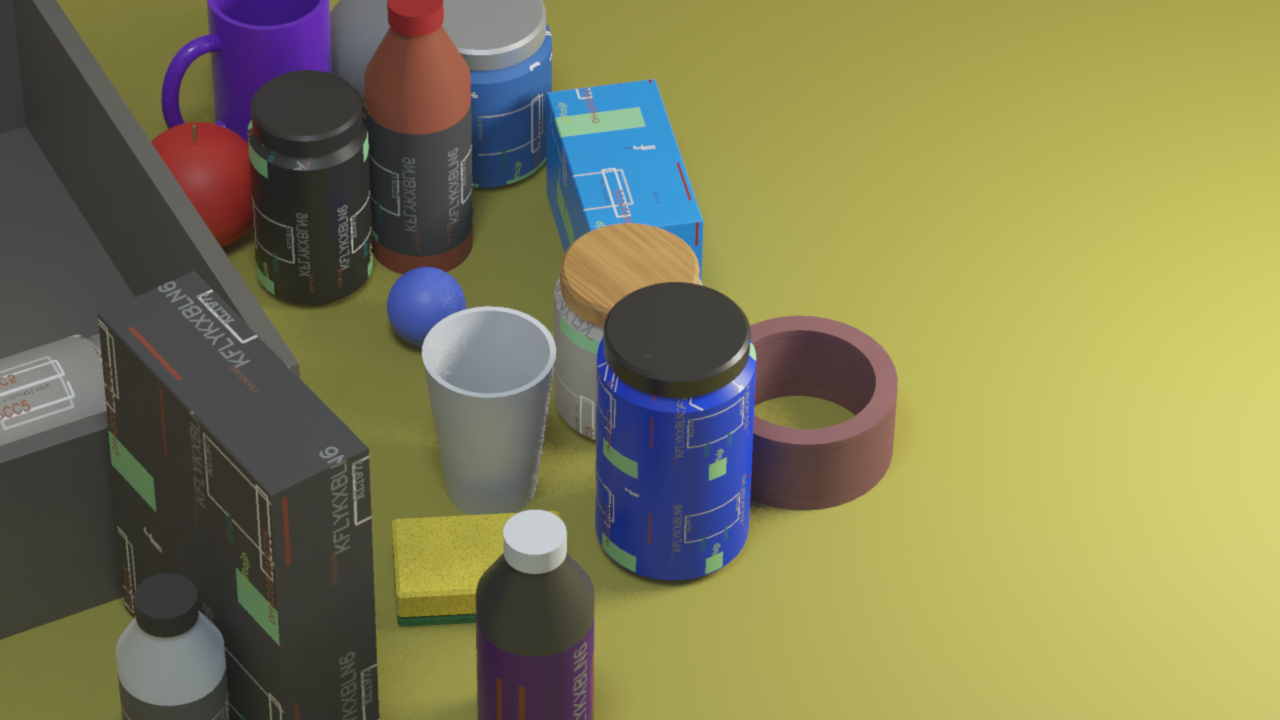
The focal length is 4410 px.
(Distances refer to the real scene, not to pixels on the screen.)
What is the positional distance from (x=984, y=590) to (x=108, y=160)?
527 mm

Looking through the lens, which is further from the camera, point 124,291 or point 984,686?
point 124,291

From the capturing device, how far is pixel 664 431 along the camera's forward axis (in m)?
2.187

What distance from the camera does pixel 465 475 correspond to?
2276mm

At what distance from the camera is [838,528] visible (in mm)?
2295

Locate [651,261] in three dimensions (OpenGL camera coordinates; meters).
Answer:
(0.006, 0.051, -2.300)

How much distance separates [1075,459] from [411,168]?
390 mm

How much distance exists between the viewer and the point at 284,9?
8.160 ft

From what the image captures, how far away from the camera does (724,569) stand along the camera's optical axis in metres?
2.272

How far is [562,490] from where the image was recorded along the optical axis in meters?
2.313

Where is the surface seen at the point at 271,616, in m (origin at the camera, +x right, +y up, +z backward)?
(-0.174, -0.121, -2.078)

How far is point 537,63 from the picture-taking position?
2.443 m

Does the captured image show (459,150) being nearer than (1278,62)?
Yes

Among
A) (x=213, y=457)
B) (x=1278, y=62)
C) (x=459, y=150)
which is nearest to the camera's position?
(x=213, y=457)

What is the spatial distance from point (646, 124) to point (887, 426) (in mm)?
237

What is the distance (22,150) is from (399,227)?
242 mm

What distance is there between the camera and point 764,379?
7.721 ft
